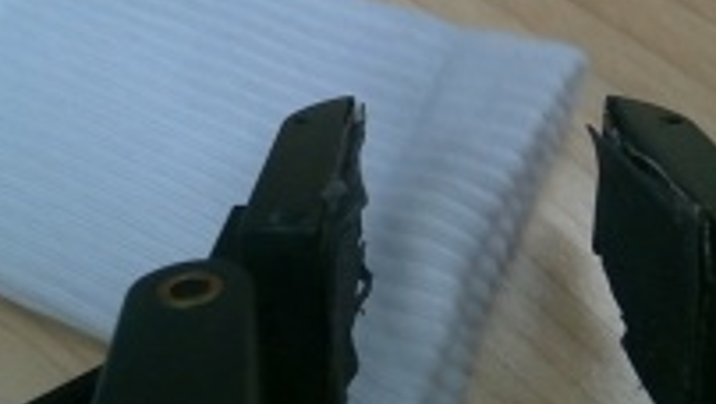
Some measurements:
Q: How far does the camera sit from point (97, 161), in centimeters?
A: approx. 14.2cm
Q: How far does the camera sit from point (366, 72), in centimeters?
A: approx. 13.5cm
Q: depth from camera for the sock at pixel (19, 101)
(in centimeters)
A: approx. 15.2cm
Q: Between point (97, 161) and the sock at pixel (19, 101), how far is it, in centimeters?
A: approx. 2.5cm
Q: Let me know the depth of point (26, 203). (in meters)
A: approx. 0.145m
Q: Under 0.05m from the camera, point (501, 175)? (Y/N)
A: N
